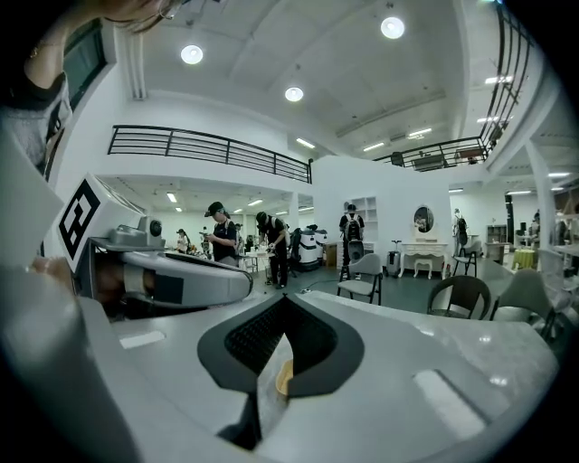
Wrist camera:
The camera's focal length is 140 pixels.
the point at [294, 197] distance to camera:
431.2 cm
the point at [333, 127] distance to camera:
527.3 cm
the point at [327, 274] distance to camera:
299.8 cm
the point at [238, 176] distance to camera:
326.5 cm
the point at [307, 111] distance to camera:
445.9 cm
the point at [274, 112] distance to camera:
384.8 cm
